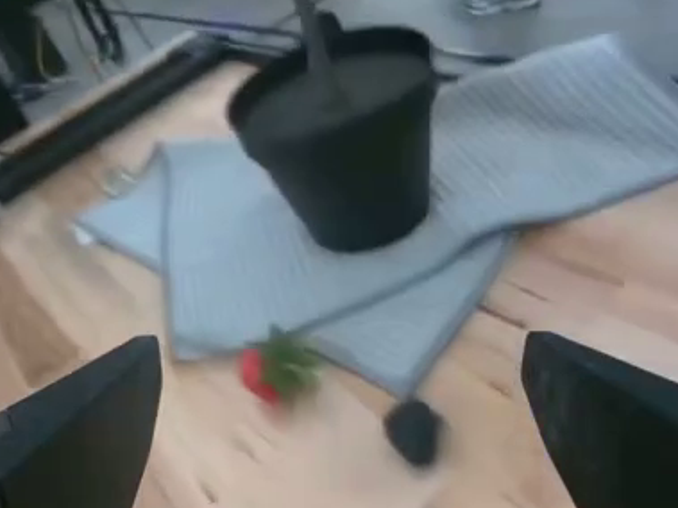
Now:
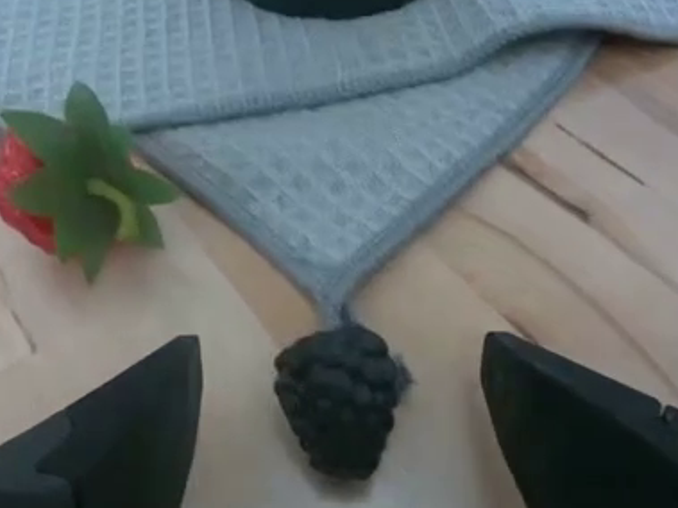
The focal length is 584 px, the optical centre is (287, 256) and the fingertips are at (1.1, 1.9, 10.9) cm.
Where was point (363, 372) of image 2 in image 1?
[419, 419]
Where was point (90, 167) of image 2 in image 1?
[282, 358]
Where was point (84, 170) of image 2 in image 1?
[280, 360]
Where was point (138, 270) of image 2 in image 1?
[311, 402]
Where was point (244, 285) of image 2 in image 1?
[361, 397]
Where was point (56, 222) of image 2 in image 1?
[275, 387]
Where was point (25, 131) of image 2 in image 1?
[255, 350]
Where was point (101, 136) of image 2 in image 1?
[286, 343]
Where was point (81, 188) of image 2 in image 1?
[280, 369]
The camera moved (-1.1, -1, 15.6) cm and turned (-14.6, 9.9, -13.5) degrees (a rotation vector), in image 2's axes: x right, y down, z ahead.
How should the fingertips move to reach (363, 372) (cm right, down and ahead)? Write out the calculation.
In image 1: (419, 419)
Lens distortion: small
With the camera's turn undone = (419, 419) rotated by (14.6, -9.9, 13.5) degrees = (291, 279)
Shift in y = 279 − 372 = -93 px
Pixels from centre = 279 − 256 = 23 px
Depth = (focal length × move down − pixels from centre × move ahead) ÷ shift = (584 × (-1) − 23 × 15.6) ÷ (-93) = (-584 − 358.8) ÷ (-93) = -942.8 ÷ (-93) = 10.1 cm
Right of the camera = (x − centre x) × depth ÷ focal length = (363 − 287) × 10.1 ÷ 584 = 1.3 cm
Down from the camera = (y − centre y) × depth ÷ focal length = (372 − 256) × 10.1 ÷ 584 = 2.0 cm
Offset = (right, down, depth) − fingertips = (1.3, 2.0, 10.1) − (1.1, 1.9, 10.9) = (0.2, 0.1, -0.8) cm
Would the fingertips close on that exact spot? yes
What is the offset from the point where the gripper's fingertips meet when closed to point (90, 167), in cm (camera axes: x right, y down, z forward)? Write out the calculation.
In image 1: (282, 358)
Lens distortion: small
With the camera's turn undone = (282, 358) rotated by (14.6, -9.9, 13.5) degrees = (175, 194)
Shift in x = 175 − 90 = 85 px
Pixels from centre = 175 − 287 = -112 px
Depth = (focal length × move right − pixels from centre × move ahead) ÷ shift = (584 × (-1.1) − (-112) × 15.6) ÷ 85 = (-642.4 − (-1747.2)) ÷ 85 = 1104.8 ÷ 85 = 13.0 cm
Right of the camera = (x − centre x) × depth ÷ focal length = (90 − 287) × 13.0 ÷ 584 = -4.4 cm
Down from the camera = (y − centre y) × depth ÷ focal length = (167 − 256) × 13.0 ÷ 584 = -2.0 cm
Offset = (right, down, depth) − fingertips = (-4.4, -2.0, 13.0) − (1.1, 1.9, 10.9) = (-5.5, -3.9, 2.1) cm
Would the fingertips close on that exact spot? no
